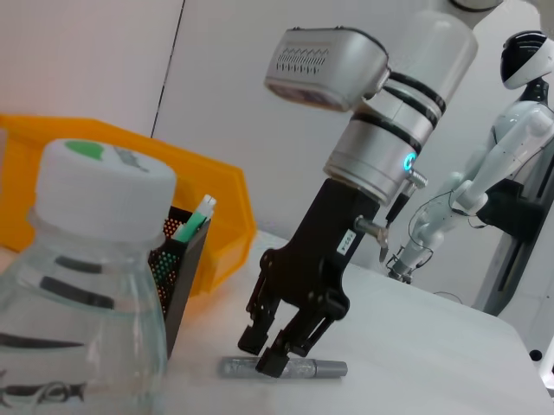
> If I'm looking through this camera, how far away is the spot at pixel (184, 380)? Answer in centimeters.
about 36.7 cm
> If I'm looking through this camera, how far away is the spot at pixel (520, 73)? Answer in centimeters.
about 186.9 cm
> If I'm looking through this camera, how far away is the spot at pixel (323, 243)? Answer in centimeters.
about 37.0 cm
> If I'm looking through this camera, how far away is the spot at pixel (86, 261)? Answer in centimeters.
about 12.3 cm
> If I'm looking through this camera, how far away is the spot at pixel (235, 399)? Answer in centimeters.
about 36.3 cm
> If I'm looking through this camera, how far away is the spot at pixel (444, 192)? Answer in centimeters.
about 197.7 cm
